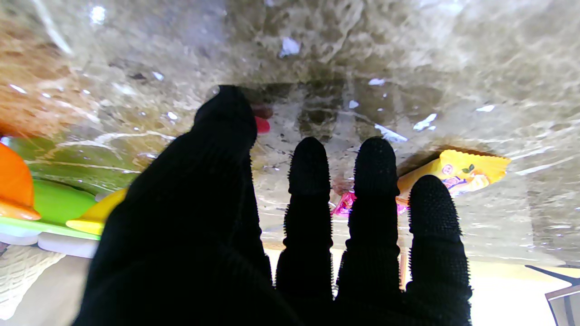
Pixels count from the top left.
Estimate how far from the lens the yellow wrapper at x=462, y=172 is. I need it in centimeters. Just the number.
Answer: 12
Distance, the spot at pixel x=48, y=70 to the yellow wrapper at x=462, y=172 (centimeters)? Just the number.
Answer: 19
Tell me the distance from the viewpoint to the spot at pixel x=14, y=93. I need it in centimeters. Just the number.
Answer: 12
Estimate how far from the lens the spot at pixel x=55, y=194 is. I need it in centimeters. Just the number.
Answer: 26
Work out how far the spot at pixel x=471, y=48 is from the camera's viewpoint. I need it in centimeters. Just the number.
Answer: 7
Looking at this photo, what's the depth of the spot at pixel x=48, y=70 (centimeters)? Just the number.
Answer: 10
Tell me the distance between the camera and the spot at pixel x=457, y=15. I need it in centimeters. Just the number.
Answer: 6
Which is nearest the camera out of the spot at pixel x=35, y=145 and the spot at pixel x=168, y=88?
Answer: spot at pixel x=168, y=88
